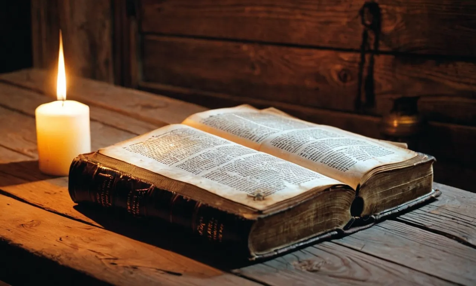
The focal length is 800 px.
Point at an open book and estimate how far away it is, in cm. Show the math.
Location: (254, 179)
Edges: (71, 173), (431, 182)
Size in the image = sqrt((431 - 71)**2 + (182 - 173)**2) = 360 px
True size ~ 37.3 cm
Distance from the camera = focal length * true size / size in the image = 800 * 37.3 / 360 = 82.9 cm
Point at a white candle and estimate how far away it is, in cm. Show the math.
Location: (62, 128)
Edges: (59, 175), (60, 31)
Size in the image = sqrt((60 - 59)**2 + (175 - 31)**2) = 144 px
True size ~ 17.3 cm
Distance from the camera = focal length * true size / size in the image = 800 * 17.3 / 144 = 96.1 cm
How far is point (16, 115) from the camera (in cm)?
124.4
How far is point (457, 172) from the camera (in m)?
1.23
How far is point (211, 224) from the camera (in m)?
0.75
